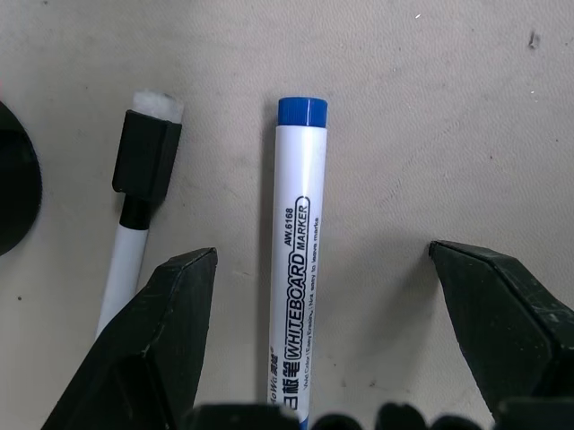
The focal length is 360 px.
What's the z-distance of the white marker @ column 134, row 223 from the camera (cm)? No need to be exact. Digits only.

11

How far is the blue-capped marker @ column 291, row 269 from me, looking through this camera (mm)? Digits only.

98

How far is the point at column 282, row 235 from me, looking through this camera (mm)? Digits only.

97

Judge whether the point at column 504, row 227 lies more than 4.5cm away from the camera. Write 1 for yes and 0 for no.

1

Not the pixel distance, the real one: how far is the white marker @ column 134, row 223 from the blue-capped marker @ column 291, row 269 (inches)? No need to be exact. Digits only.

2

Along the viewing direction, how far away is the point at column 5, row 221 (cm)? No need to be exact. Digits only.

11

